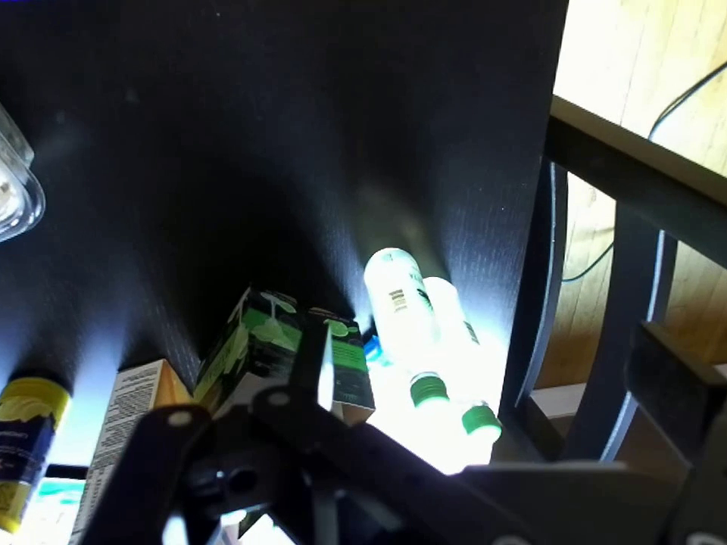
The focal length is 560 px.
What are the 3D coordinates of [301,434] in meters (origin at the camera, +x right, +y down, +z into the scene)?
(-0.011, 0.030, 0.102)

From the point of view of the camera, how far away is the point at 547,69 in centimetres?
42.3

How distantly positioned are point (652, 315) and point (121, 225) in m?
0.427

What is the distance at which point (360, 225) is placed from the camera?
0.473 meters

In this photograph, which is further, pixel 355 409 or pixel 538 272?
pixel 538 272

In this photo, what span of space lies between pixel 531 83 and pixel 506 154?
0.058 metres

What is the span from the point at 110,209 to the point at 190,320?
121 millimetres

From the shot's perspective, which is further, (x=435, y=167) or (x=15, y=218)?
(x=435, y=167)

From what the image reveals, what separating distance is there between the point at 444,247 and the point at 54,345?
0.355 m

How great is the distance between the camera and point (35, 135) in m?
0.400

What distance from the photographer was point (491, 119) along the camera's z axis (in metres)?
0.438

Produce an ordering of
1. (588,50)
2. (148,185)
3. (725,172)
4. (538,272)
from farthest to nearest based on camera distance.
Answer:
1. (725,172)
2. (588,50)
3. (538,272)
4. (148,185)

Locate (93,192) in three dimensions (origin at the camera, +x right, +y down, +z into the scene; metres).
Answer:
(-0.204, -0.061, 0.427)

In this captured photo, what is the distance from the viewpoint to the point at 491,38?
15.92 inches

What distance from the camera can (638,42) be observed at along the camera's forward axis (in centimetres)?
121.2

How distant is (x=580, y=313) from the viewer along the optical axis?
162.1 centimetres

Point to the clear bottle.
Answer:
[398,299]

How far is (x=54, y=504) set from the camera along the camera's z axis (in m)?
0.569
